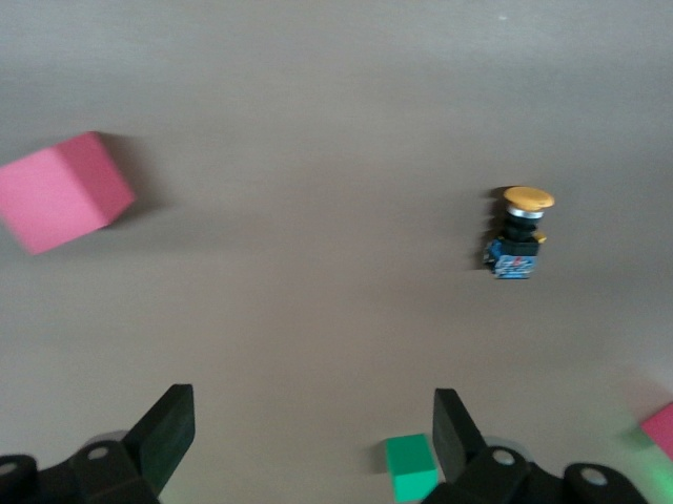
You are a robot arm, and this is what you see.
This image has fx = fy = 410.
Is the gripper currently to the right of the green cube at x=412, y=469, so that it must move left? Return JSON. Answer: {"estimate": false}
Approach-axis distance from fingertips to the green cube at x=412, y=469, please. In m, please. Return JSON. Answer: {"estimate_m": 0.278}
